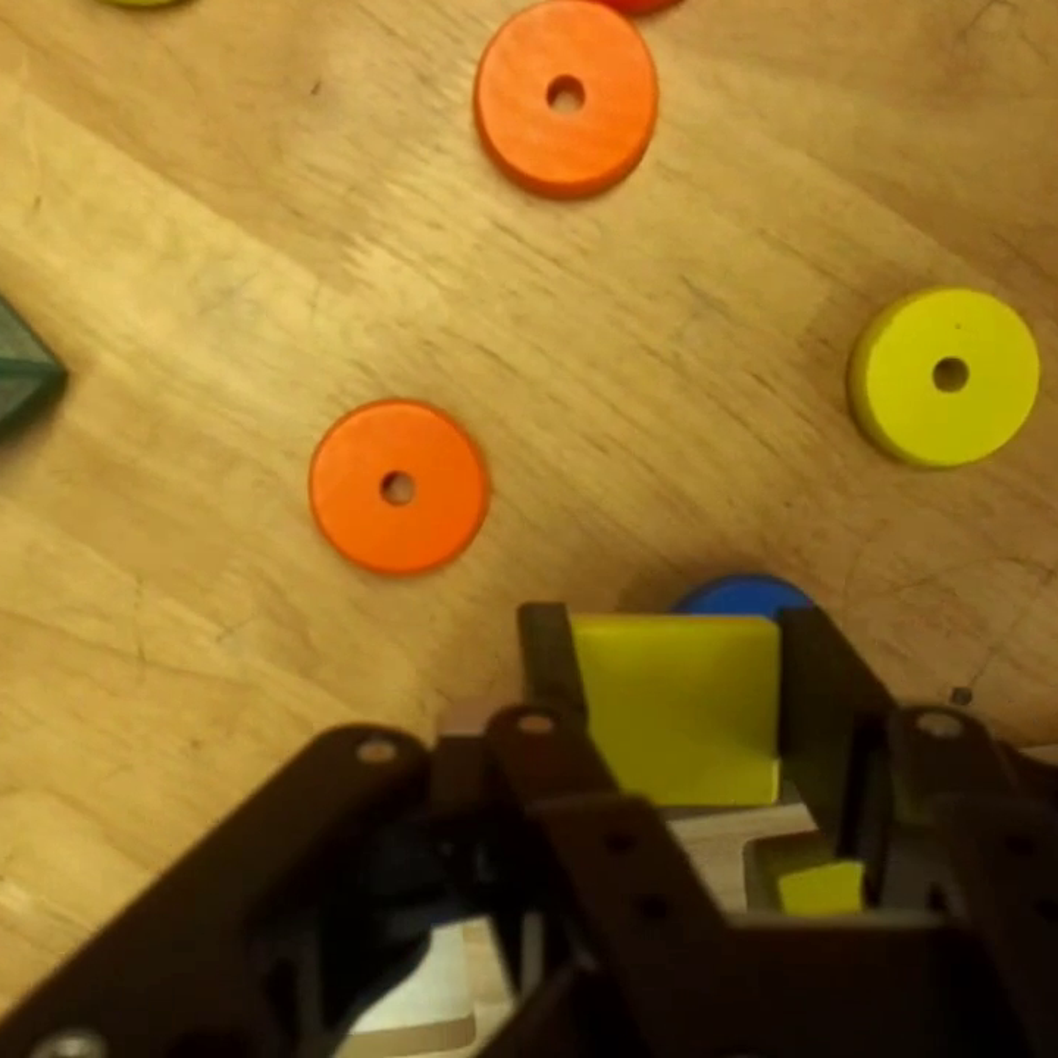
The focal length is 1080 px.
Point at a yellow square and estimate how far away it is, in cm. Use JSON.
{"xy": [675, 711], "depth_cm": 16.3}
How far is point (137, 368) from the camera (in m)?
0.229
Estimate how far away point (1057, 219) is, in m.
0.225
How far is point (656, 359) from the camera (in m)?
0.229
